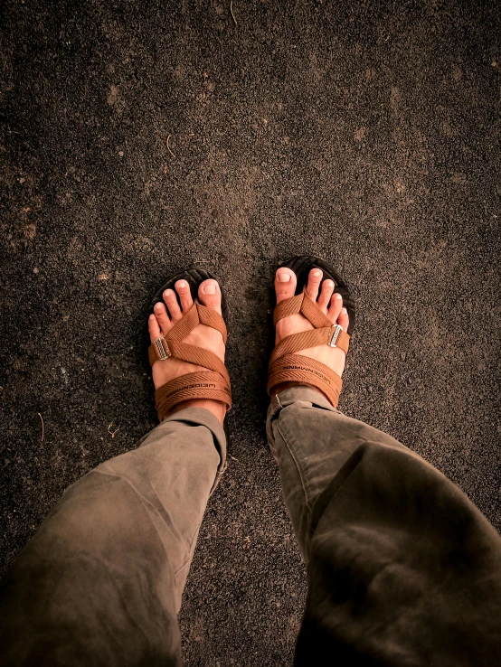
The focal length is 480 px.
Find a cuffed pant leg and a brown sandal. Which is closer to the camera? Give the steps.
Cuffed pant leg: pixel (312, 450), depth ≈ 48.1 cm
Brown sandal: pixel (312, 337), depth ≈ 61.6 cm
Compare the depths: 48.1 < 61.6
Answer: cuffed pant leg
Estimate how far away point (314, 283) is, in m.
0.62
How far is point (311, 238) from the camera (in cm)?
62.6
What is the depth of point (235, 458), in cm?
62.2
